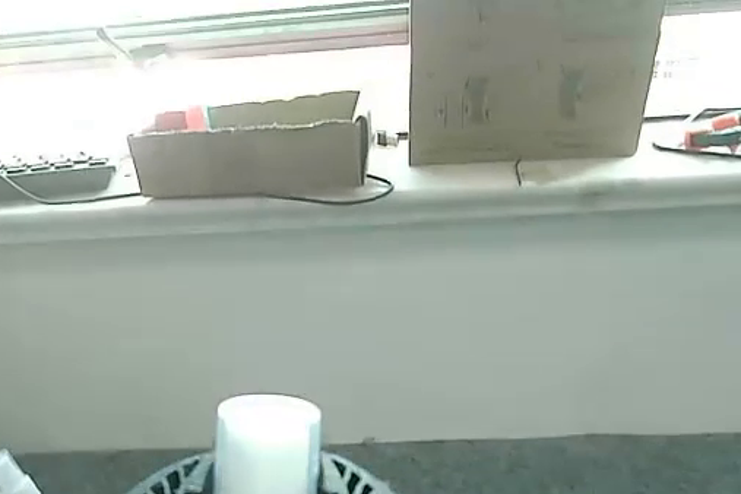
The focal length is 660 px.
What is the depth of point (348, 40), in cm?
87.7
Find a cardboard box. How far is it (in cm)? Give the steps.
Position in the image: (300, 146)
Edges: (134, 166), (369, 137)
Apparent size = √((369 - 134)² + (166 - 137)²) = 237 px
Real size ≈ 18.3 cm
Depth = focal length × real size / apparent size = 660 × 18.3 / 237 = 51.0 cm
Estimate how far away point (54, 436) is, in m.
0.682
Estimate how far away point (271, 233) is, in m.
0.551
